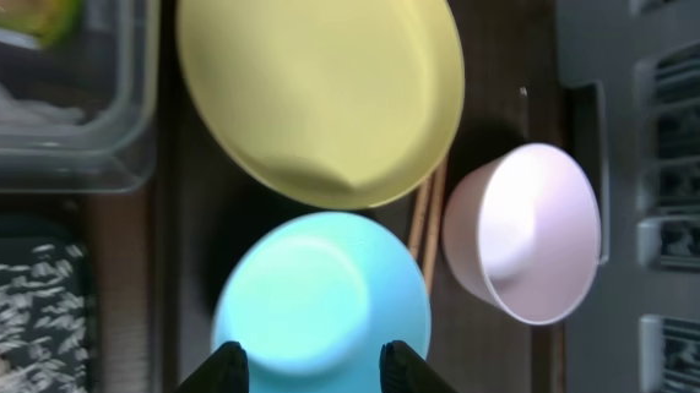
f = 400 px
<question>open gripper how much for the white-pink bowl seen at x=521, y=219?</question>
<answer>114 millimetres</answer>
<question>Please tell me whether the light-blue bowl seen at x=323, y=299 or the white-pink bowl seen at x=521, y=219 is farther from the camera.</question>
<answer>the white-pink bowl</answer>
